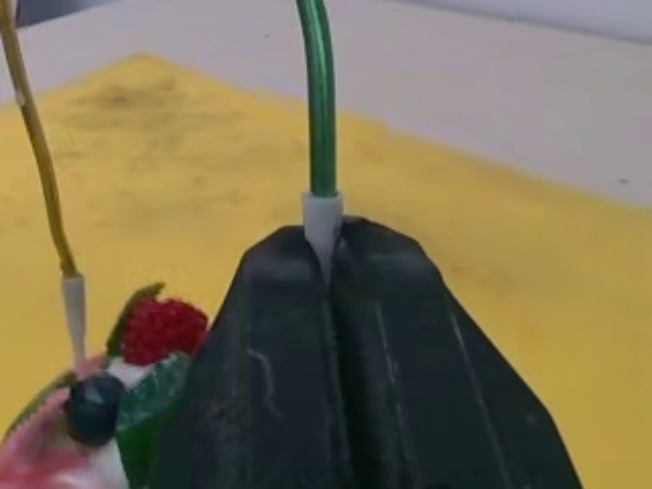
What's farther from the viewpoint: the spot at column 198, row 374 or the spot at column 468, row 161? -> spot at column 468, row 161
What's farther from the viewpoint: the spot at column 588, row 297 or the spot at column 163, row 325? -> spot at column 588, row 297
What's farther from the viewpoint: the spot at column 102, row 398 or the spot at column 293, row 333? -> spot at column 102, row 398
